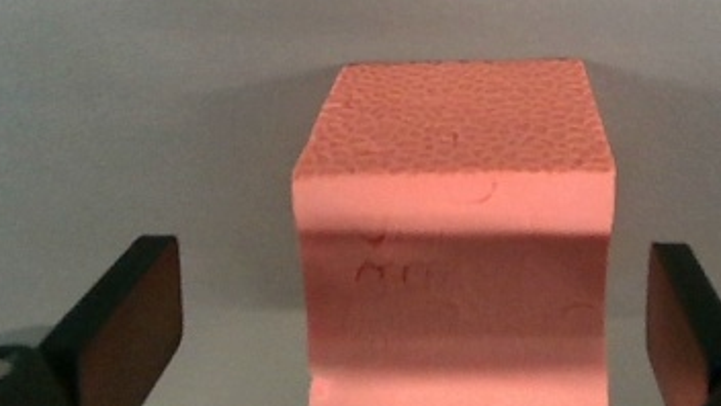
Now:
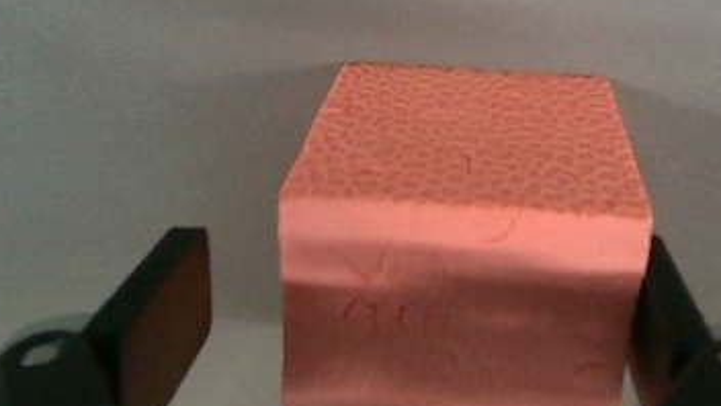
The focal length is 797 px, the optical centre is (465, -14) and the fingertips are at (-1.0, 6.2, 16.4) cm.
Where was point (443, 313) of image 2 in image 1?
[442, 270]
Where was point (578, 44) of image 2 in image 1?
[552, 30]
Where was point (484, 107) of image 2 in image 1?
[469, 92]
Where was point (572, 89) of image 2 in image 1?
[548, 70]
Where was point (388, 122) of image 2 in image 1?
[384, 110]
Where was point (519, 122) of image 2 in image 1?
[500, 101]
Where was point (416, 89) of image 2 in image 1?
[408, 81]
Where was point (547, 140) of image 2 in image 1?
[525, 114]
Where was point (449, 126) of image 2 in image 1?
[438, 109]
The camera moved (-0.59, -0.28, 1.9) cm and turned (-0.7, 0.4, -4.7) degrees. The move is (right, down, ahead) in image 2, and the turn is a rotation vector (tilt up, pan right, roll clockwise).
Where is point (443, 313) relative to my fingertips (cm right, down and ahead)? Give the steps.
Same point in image 1: (442, 270)
Lens distortion: small
Without the rotation = (442, 270) rotated by (0.7, -0.4, 4.7) degrees = (414, 256)
Parallax in y = 256 - 313 = -57 px
Pixels from centre = 256 - (-14) = 270 px
Depth = (focal length · move down - pixels from centre · move ahead) / parallax = (797 · (-0.28) - 270 · 1.9) / (-57) = (-223.16 - 513) / (-57) = -736.16 / (-57) = 12.9 cm
Right of the camera = (x - centre x) · depth / focal length = (443 - 465) · 12.9 / 797 = -0.4 cm
Down from the camera = (y - centre y) · depth / focal length = (313 - (-14)) · 12.9 / 797 = 5.3 cm
From the fingertips = (right, down, depth) - fingertips = (-0.4, 5.3, 12.9) - (-1.0, 6.2, 16.4) = (0.6, -0.9, -3.5) cm
Between the fingers? maybe
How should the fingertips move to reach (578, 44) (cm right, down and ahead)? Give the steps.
Same point in image 1: (552, 30)
Lens distortion: small
Without the rotation = (552, 30) rotated by (0.7, -0.4, 4.7) degrees = (543, 27)
Parallax in x = 543 - 578 = -35 px
Pixels from centre = 543 - 465 = 78 px
Depth = (focal length · move right - pixels from centre · move ahead) / parallax = (797 · (-0.59) - 78 · 1.9) / (-35) = (-470.23 - 148.2) / (-35) = -618.43 / (-35) = 17.7 cm
Right of the camera = (x - centre x) · depth / focal length = (578 - 465) · 17.7 / 797 = 2.5 cm
Down from the camera = (y - centre y) · depth / focal length = (44 - (-14)) · 17.7 / 797 = 1.3 cm
From the fingertips = (right, down, depth) - fingertips = (2.5, 1.3, 17.7) - (-1.0, 6.2, 16.4) = (3.5, -4.9, 1.3) cm
Between the fingers? no
